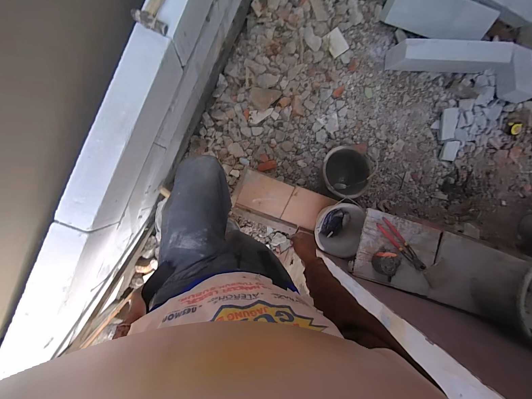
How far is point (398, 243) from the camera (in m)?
0.82
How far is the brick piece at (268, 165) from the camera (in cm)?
140.6
